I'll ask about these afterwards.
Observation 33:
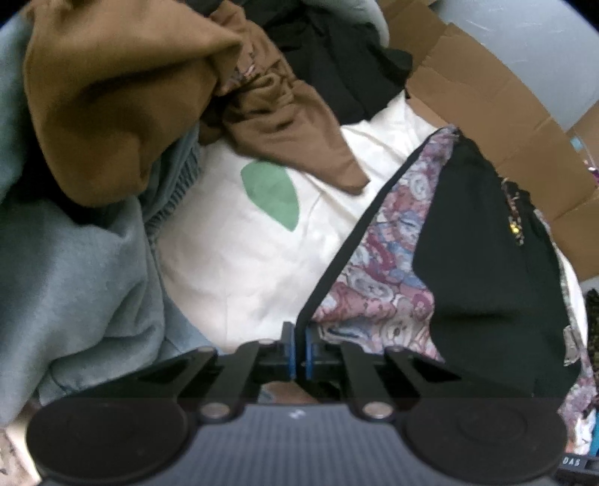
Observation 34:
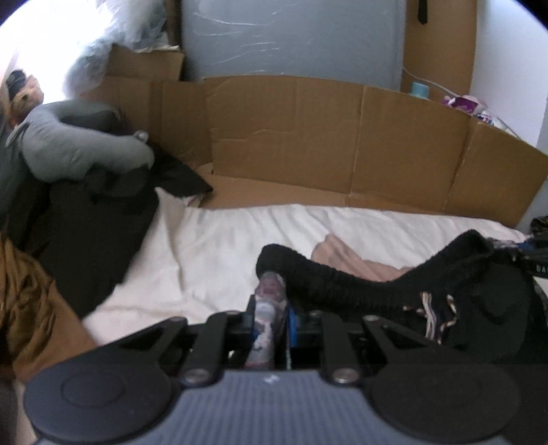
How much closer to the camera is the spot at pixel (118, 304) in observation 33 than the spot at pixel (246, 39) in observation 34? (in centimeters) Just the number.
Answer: 22.7
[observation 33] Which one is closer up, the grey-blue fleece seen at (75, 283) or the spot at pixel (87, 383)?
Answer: grey-blue fleece seen at (75, 283)
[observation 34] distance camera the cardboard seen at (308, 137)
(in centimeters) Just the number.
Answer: 40.4
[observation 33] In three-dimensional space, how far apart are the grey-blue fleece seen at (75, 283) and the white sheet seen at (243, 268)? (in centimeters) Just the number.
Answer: 12.4
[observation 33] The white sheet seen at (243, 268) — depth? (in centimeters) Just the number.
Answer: 19.9
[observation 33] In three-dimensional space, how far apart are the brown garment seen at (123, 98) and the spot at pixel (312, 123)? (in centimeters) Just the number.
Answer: 21.7
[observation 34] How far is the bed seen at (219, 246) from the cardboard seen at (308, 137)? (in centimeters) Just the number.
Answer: 24.5
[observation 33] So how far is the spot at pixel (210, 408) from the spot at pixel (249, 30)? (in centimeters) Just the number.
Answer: 32.5
